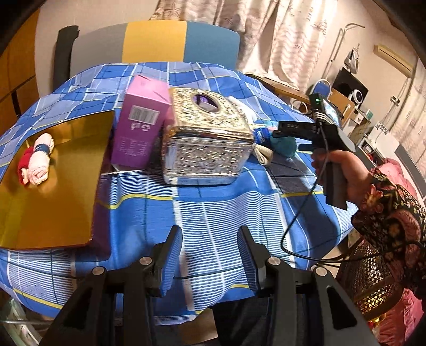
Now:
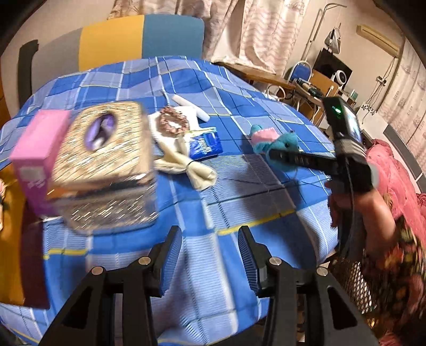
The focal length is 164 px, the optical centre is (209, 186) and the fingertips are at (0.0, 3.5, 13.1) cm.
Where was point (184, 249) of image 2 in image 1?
[259, 201]
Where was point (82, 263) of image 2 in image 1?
[169, 207]
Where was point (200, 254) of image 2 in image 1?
[269, 206]
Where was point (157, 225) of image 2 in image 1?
[237, 183]
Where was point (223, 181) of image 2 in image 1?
[274, 164]
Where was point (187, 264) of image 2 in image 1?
[261, 212]
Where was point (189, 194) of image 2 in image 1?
[256, 166]
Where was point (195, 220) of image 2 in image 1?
[263, 183]
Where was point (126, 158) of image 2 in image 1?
[237, 123]
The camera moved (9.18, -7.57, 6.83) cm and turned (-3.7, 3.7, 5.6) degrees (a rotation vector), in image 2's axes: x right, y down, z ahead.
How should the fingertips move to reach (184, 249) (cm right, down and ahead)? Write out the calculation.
Match in image 1: (259, 201)
Lens distortion: small
Without the rotation = (259, 201) rotated by (3.7, -3.7, -5.6) degrees = (248, 186)
Disparity in x = 248 - 184 = 64 px
Pixels from centre = 248 - 209 = 39 px
Depth = (focal length * move right - pixels from centre * move ahead) / disparity = (164 * 9.18 - 39 * 6.83) / 64 = (1505.52 - 266.37) / 64 = 1239.15 / 64 = 19.4 cm
Right of the camera ≈ -3.1 cm
Down from the camera ≈ 7.9 cm
From the fingertips = (right, down, depth) - fingertips = (-3.1, 7.9, 19.4) - (0.0, 3.5, 13.1) = (-3.1, 4.4, 6.3) cm
Would closing now pinch that exact spot? no
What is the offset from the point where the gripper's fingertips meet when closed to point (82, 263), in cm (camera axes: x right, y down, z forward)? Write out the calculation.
Match in image 1: (169, 207)
Lens distortion: too large to triangulate
Depth by eye ≈ 14.0 cm
Right of the camera ≈ -15.6 cm
Down from the camera ≈ 9.5 cm
From the fingertips = (right, down, depth) - fingertips = (-15.6, 9.5, 14.0) - (0.0, 3.5, 13.1) = (-15.6, 6.0, 0.9) cm
Would closing now pinch that exact spot? no
